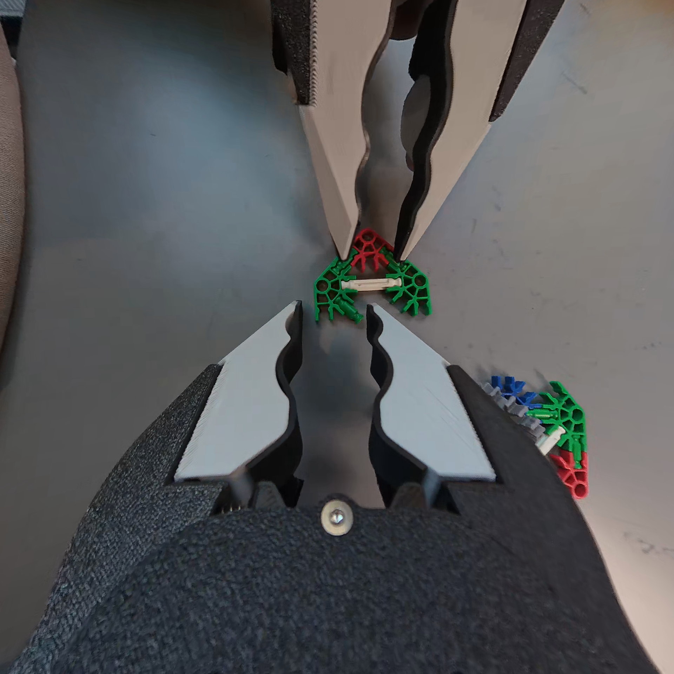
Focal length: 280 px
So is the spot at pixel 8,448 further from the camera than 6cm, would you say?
yes
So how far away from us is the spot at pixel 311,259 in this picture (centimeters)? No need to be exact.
Estimated at 16cm.
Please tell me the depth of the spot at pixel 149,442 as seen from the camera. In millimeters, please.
69mm or so.
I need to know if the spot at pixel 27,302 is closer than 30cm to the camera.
yes
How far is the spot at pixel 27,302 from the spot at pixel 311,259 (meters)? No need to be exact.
Roughly 0.15m in a straight line.
